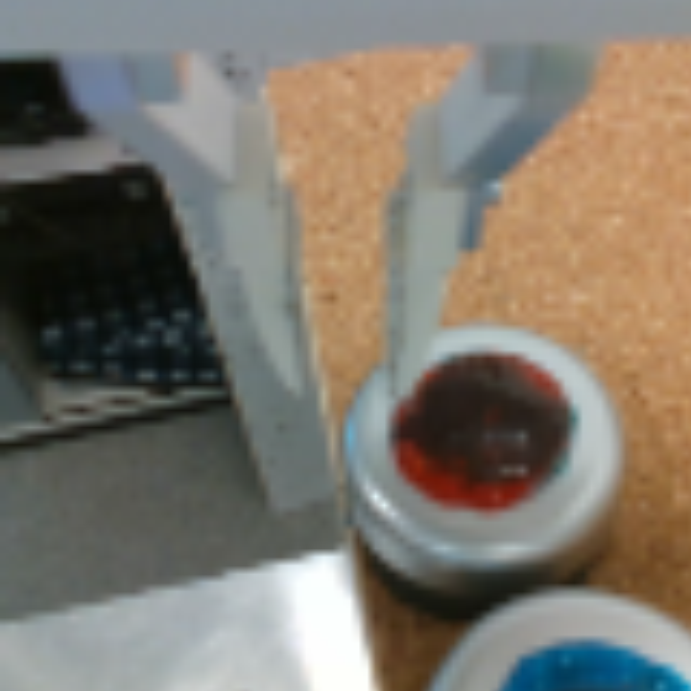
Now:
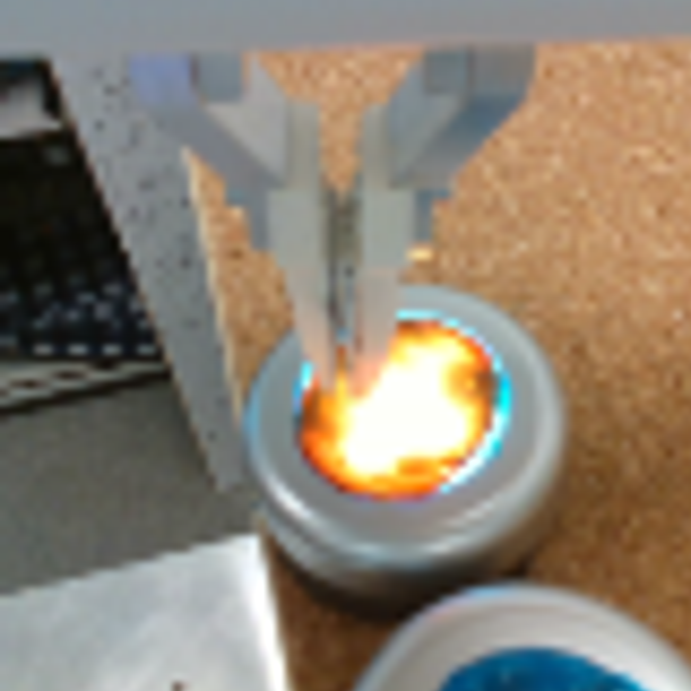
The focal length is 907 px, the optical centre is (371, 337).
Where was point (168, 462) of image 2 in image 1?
[227, 486]
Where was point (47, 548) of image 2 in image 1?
[109, 565]
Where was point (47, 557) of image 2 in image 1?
[109, 573]
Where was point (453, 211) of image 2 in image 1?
[522, 262]
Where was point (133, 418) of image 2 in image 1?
[195, 442]
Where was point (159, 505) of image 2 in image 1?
[217, 528]
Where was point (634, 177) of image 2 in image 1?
[689, 235]
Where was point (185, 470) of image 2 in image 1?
[243, 495]
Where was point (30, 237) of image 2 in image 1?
[105, 265]
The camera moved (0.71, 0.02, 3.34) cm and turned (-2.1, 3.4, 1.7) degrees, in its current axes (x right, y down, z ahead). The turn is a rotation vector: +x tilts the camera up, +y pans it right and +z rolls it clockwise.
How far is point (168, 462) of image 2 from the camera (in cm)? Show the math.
Match in image 1: (227, 486)
Lens distortion: small
With the camera's turn undone = (227, 486) rotated by (2.1, -3.4, -1.7) degrees = (176, 459)
Disparity in x = 176 - 168 = 8 px, too small to triangulate
Estimated depth ~ 157.0 cm
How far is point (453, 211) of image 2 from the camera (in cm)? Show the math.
Match in image 1: (522, 262)
Lens distortion: small
With the camera's turn undone = (522, 262) rotated by (2.1, -3.4, -1.7) degrees = (465, 226)
Disparity in y = 226 - 211 = 15 px
Pixels from centre = 226 - 337 = -111 px
Depth = (focal length * move down - pixels from centre * move ahead) / disparity = (907 * 0.02 - (-111) * 3.34) / 15 = (18.14 - (-370.74)) / 15 = 388.88 / 15 = 25.9 cm
